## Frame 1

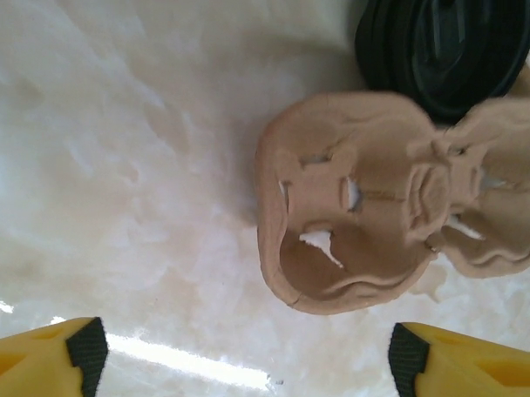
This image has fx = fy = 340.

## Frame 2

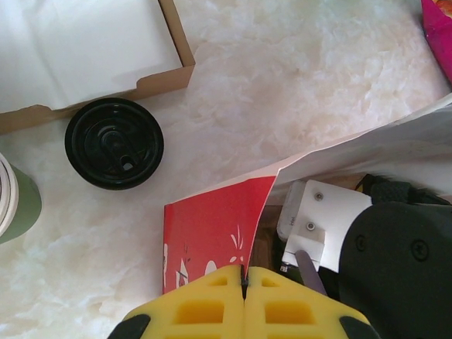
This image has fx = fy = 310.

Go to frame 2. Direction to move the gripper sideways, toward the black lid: left.
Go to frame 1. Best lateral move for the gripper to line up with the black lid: right.
